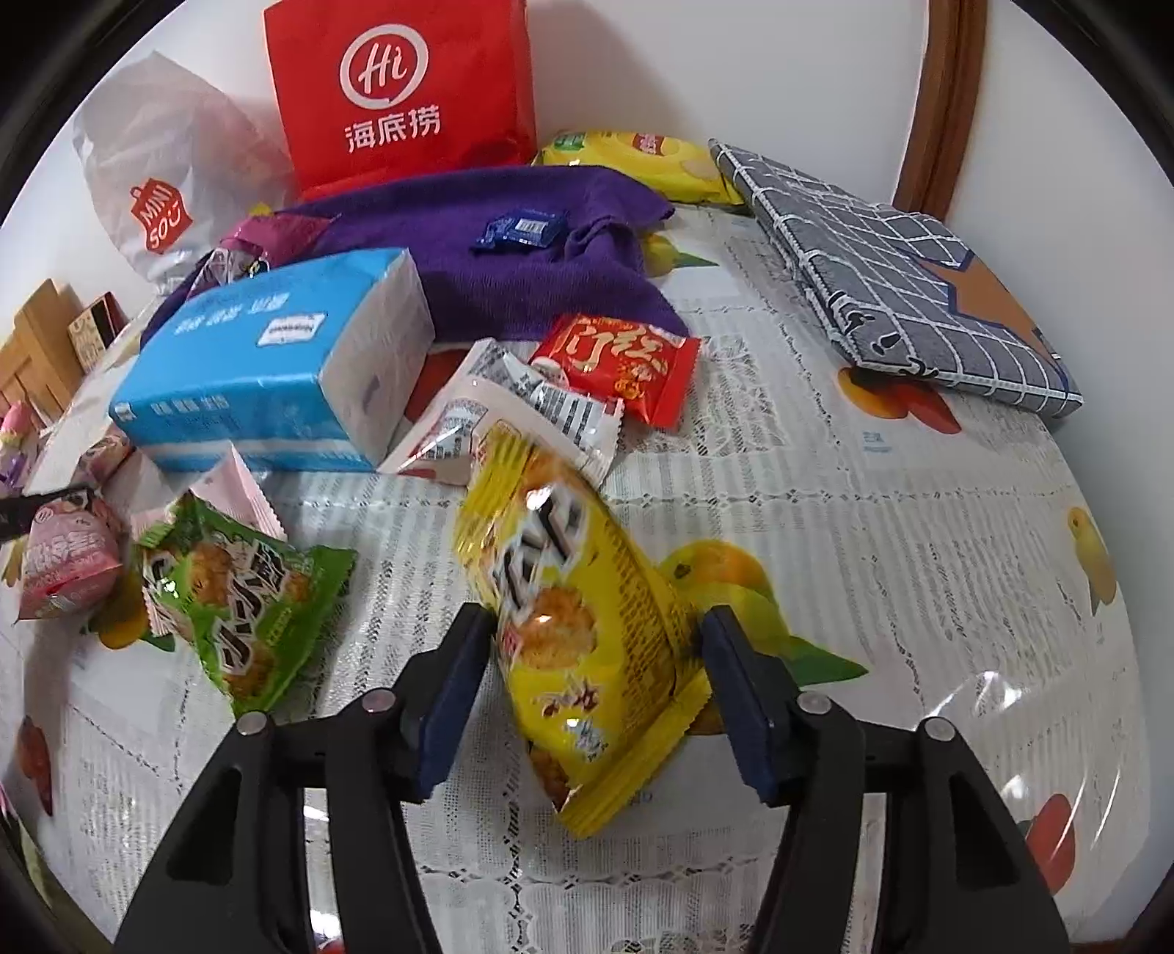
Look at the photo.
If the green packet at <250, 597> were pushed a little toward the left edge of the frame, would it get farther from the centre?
Yes
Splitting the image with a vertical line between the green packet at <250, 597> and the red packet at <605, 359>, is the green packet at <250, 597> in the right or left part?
Left
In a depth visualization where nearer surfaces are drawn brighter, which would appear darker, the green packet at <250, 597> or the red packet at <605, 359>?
The red packet
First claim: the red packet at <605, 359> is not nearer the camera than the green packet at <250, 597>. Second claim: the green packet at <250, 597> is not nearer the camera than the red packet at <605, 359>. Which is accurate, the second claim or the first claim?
The first claim
